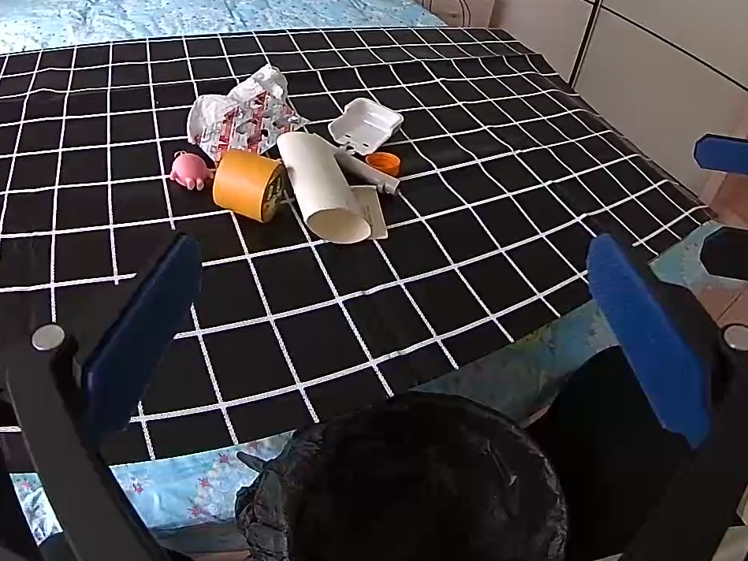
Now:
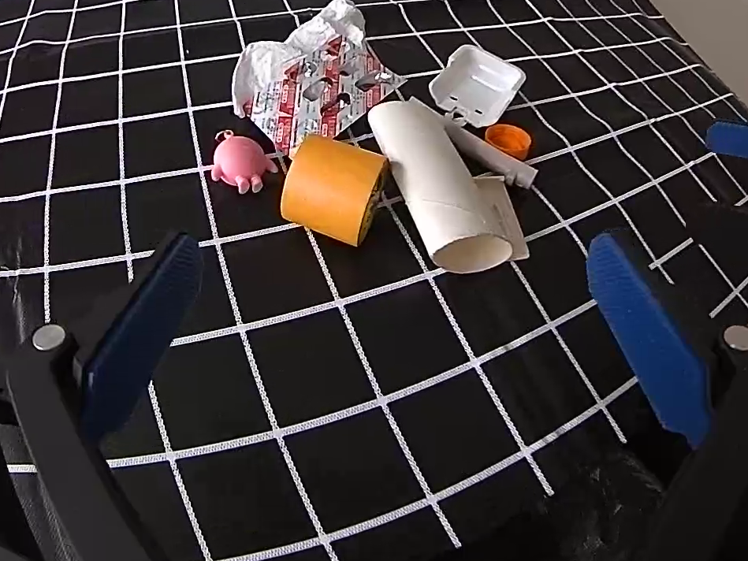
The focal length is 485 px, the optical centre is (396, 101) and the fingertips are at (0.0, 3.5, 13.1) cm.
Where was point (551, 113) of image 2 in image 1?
[428, 147]
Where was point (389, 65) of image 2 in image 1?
[303, 113]
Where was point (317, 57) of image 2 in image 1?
[247, 105]
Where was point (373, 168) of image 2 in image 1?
[269, 167]
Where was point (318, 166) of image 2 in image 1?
[235, 167]
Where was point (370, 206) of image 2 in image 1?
[271, 195]
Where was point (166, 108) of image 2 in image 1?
[141, 138]
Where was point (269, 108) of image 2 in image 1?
[212, 138]
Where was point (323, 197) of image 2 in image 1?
[238, 186]
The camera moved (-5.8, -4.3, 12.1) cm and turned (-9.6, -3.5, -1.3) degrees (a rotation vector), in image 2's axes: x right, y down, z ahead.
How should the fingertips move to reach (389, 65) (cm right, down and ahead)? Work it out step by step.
Match in image 1: (303, 113)
Lens distortion: small
Without the rotation = (303, 113) rotated by (9.6, 3.5, 1.3) degrees = (333, 30)
Disparity in x = 333 - 389 = -56 px
Pixels from centre = 333 - 396 = -63 px
Depth = (focal length * move right - pixels from centre * move ahead) / disparity = (485 * (-5.8) - (-63) * 12.1) / (-56) = (-2813 - (-762.3)) / (-56) = -2050.7 / (-56) = 36.6 cm
Right of the camera = (x - centre x) * depth / focal length = (389 - 396) * 36.6 / 485 = -0.5 cm
Down from the camera = (y - centre y) * depth / focal length = (65 - 101) * 36.6 / 485 = -2.7 cm
Offset = (right, down, depth) - fingertips = (-0.5, -2.7, 36.6) - (0.0, 3.5, 13.1) = (-0.5, -6.2, 23.5) cm
Between the fingers? no
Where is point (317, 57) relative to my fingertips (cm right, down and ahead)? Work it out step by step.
Match in image 1: (247, 105)
Lens distortion: too large to triangulate
Depth: about 31.9 cm
Right of the camera = (x - centre x) * depth / focal length = (317 - 396) * 31.9 / 485 = -5.2 cm
Down from the camera = (y - centre y) * depth / focal length = (57 - 101) * 31.9 / 485 = -2.9 cm
Offset = (right, down, depth) - fingertips = (-5.2, -2.9, 31.9) - (0.0, 3.5, 13.1) = (-5.2, -6.4, 18.8) cm
Between the fingers? no
